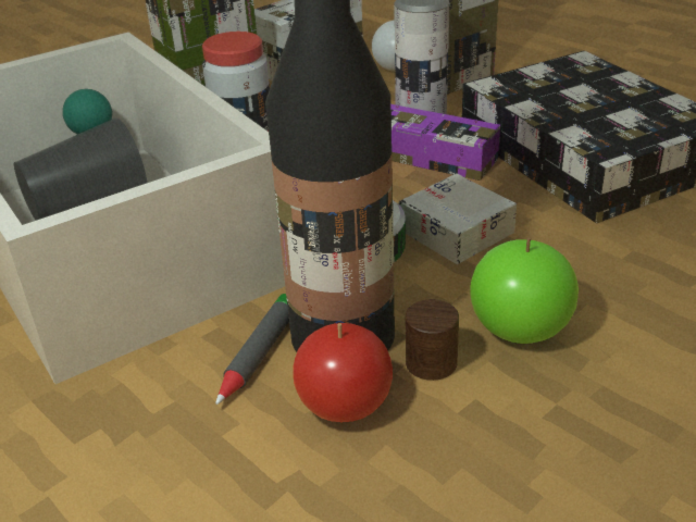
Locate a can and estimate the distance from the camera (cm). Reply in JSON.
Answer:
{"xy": [421, 53], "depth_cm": 81.2}

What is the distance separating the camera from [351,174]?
0.496m

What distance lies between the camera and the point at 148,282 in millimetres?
588

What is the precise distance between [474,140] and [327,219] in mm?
300

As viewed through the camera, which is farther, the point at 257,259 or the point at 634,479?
the point at 257,259

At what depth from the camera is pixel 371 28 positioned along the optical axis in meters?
1.125

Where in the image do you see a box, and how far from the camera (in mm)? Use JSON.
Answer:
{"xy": [458, 218], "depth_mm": 679}

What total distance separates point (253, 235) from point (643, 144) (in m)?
0.344

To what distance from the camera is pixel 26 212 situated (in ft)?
2.523

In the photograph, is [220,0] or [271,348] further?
[220,0]

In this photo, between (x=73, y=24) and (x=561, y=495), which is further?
(x=73, y=24)

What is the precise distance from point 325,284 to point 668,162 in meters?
0.355

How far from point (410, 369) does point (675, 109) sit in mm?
385

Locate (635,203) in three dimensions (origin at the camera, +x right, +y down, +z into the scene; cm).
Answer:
(25.0, -5.0, 72.9)

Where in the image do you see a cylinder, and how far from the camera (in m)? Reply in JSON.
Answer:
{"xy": [432, 339], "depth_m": 0.549}

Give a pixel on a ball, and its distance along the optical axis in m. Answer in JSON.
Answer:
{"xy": [86, 110], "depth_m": 0.751}

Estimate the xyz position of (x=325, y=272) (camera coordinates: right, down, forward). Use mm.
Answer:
(-14, 7, 535)

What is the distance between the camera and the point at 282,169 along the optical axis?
50.7 cm

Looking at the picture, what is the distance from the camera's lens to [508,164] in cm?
80.8

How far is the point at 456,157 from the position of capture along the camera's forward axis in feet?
2.570

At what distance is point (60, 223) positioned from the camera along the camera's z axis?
529 millimetres
